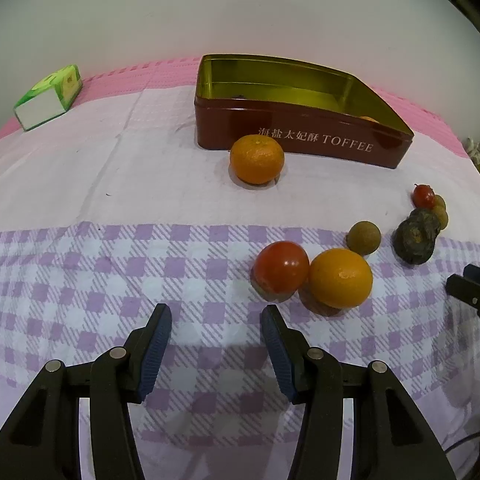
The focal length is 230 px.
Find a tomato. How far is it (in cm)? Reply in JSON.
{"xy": [281, 270], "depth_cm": 10.7}
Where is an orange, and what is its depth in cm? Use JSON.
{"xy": [340, 278], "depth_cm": 9.9}
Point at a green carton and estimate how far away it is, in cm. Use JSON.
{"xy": [48, 98], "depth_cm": 22.4}
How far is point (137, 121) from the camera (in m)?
0.217
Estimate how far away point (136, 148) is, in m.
0.192
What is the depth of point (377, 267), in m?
0.133
